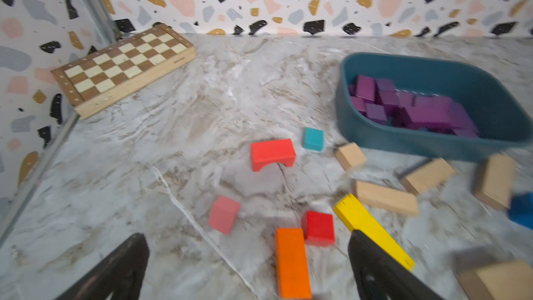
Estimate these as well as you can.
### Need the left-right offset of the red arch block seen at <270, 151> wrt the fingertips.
For the red arch block seen at <270, 151>: 3.0 cm right.

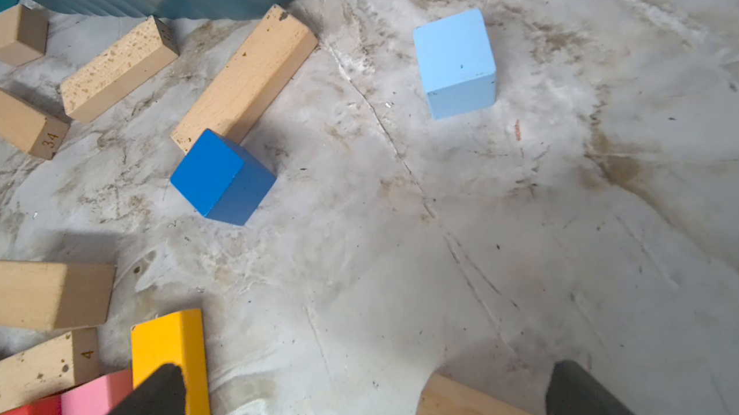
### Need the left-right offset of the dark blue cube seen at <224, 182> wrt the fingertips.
For the dark blue cube seen at <224, 182>: 6.6 cm left.

